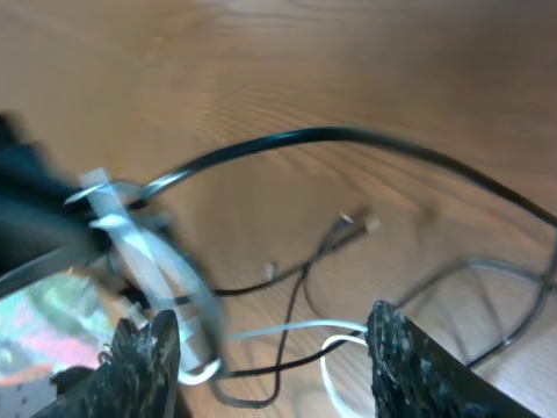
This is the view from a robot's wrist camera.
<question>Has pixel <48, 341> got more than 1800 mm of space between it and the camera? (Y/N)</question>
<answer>N</answer>
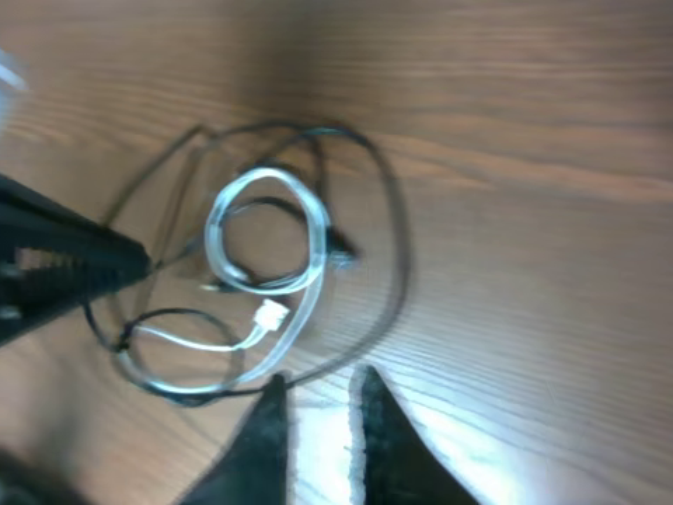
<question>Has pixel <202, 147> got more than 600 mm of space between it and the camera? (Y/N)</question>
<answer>N</answer>
